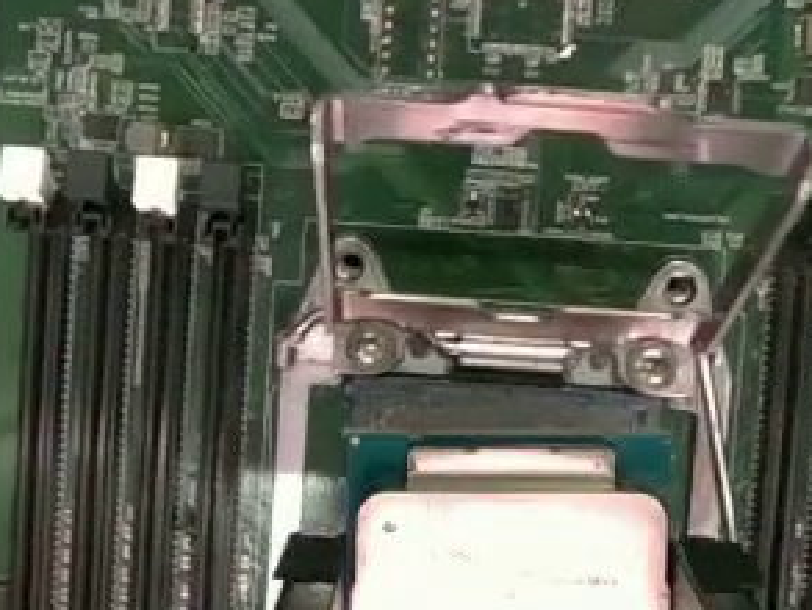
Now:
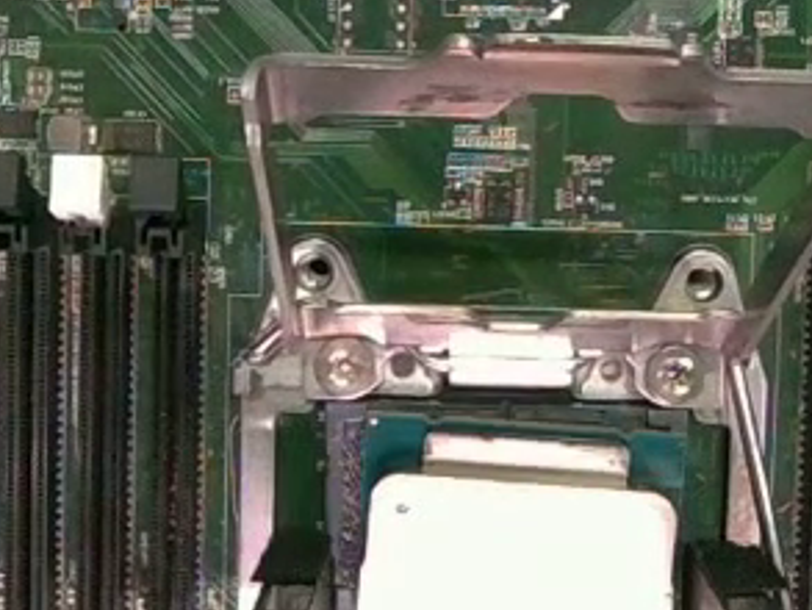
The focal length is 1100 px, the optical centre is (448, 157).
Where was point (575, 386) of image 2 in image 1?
[566, 372]
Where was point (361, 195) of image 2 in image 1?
[391, 201]
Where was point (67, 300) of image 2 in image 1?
[136, 280]
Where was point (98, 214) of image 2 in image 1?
[171, 208]
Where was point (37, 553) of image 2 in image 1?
[101, 494]
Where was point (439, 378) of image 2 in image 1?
[450, 360]
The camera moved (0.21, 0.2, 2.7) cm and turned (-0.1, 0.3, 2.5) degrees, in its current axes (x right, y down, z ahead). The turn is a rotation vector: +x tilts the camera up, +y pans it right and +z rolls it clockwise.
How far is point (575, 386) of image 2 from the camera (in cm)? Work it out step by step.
Match in image 1: (566, 372)
Lens distortion: small
With the camera's turn undone = (566, 372) rotated by (0.1, -0.3, -2.5) degrees = (569, 365)
Shift in y = 365 - 386 = -21 px
Pixels from centre = 365 - 157 = 208 px
Depth = (focal length * move down - pixels from centre * move ahead) / shift = (1100 * 0.2 - 208 * 2.7) / (-21) = (220 - 561.6) / (-21) = -341.6 / (-21) = 16.3 cm
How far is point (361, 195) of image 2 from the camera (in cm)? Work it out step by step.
Match in image 1: (391, 201)
Lens distortion: small
With the camera's turn undone = (391, 201) rotated by (0.1, -0.3, -2.5) degrees = (387, 202)
Shift in x = 387 - 361 = 26 px
Pixels from centre = 387 - 448 = -61 px
Depth = (focal length * move right - pixels from centre * move ahead) / shift = (1100 * 0.21 - (-61) * 2.7) / 26 = (231 - (-164.7)) / 26 = 395.7 / 26 = 15.2 cm
